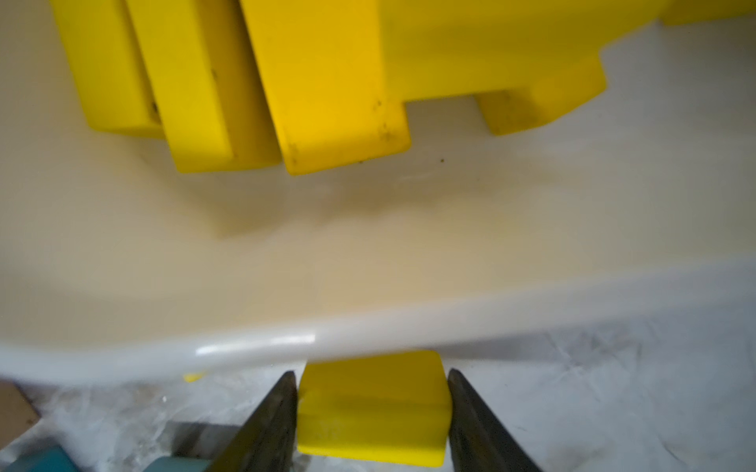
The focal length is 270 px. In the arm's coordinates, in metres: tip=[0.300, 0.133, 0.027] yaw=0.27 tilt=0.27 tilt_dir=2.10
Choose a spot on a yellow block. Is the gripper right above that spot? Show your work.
Yellow block: pixel (372, 412)
Spot straight below the gripper: (374, 385)
Gap right in the picture ≈ 0.001 m
Gap up in the picture ≈ 0.003 m
Picture right, in the arm's axes = (cos(yaw), sin(yaw)) = (cos(0.27), sin(0.27)) = (0.964, 0.267)
Picture up, in the arm's axes = (-sin(yaw), cos(yaw)) = (-0.267, 0.964)
Move = gap right · picture right + gap up · picture up = 0.001 · (0.964, 0.267) + 0.003 · (-0.267, 0.964) = (0.000, 0.003) m
New position = tip + move = (0.300, 0.133) + (0.000, 0.003) = (0.300, 0.136) m
Length of the move = √(0.000² + 0.003²) = 0.003 m
Lined up (within 0.02 m)? 0.003 < 0.02, so yes
